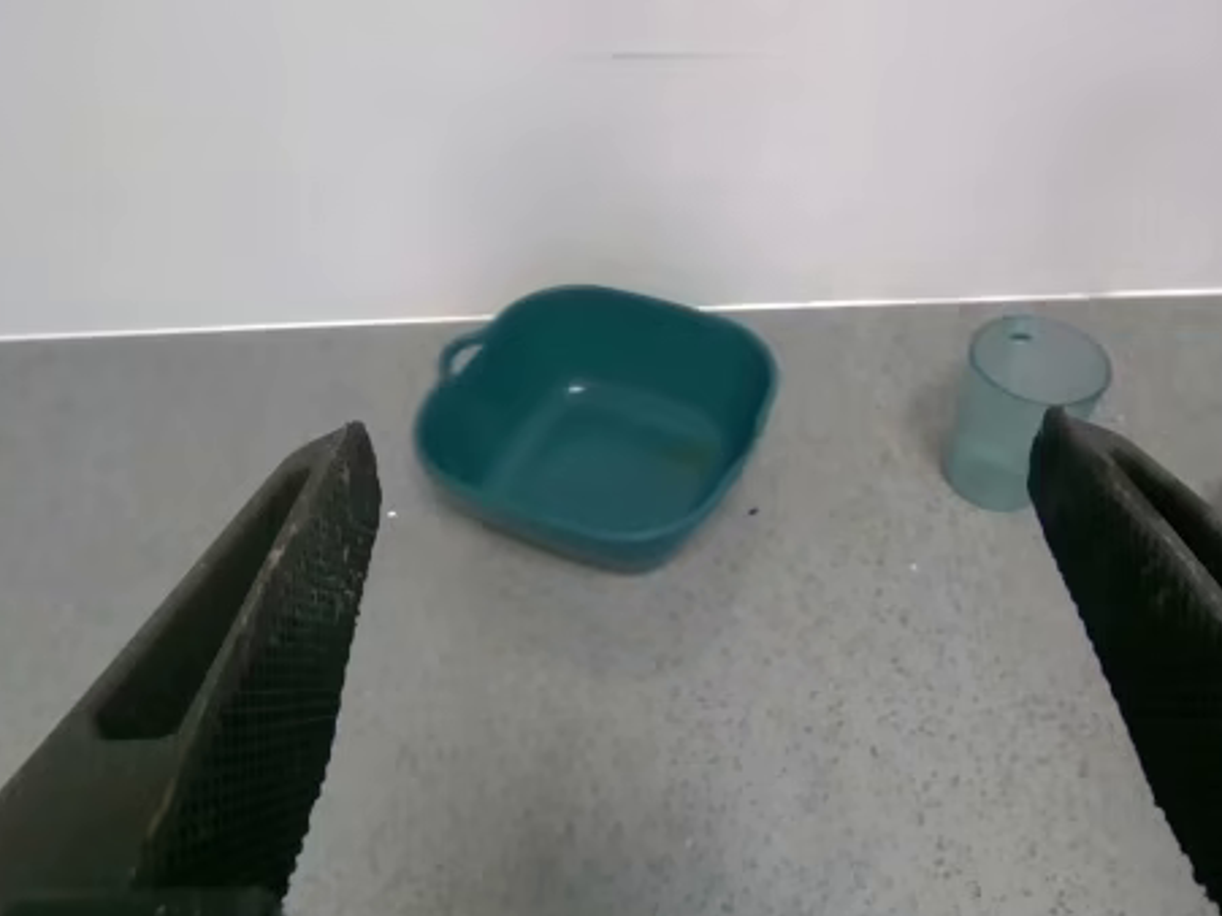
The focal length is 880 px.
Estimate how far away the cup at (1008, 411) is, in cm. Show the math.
Actual size ≈ 12.8 cm
Opposite edges: (959, 491), (1063, 324)
Apparent size = √((1063 - 959)² + (491 - 324)²) = 197 px
Depth = focal length × actual size / apparent size = 880 × 12.8 / 197 = 57.2 cm
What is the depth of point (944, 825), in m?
0.464
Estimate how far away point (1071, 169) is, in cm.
67.0
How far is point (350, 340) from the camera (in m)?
0.746
